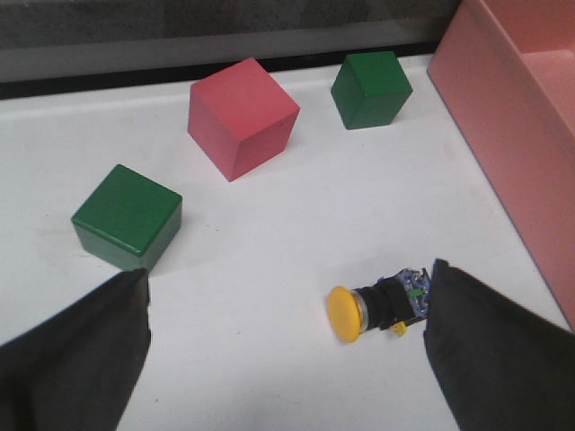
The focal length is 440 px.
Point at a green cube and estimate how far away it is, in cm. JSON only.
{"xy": [128, 220], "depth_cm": 27.5}
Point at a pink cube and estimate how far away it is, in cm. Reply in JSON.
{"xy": [243, 114], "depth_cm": 32.2}
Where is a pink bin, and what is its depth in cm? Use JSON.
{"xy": [501, 67], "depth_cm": 37.5}
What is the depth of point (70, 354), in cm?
7.3
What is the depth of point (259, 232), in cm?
34.7
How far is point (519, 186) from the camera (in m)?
0.383
